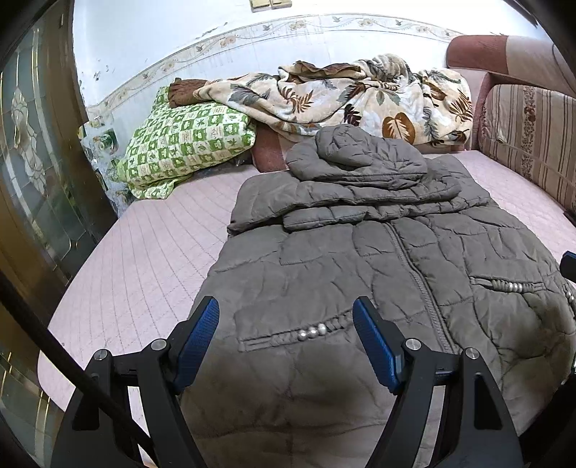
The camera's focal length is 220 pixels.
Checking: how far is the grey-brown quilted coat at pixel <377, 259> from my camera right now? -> 248 millimeters or so.
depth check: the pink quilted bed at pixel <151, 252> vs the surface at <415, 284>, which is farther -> The pink quilted bed at pixel <151, 252> is more distant.
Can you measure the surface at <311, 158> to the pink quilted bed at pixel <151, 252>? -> Best guess: 385 millimeters.
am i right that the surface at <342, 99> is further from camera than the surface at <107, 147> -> no
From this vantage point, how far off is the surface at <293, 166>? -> Around 407 millimeters.
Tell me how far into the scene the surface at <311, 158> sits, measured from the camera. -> The depth is 399 millimeters.
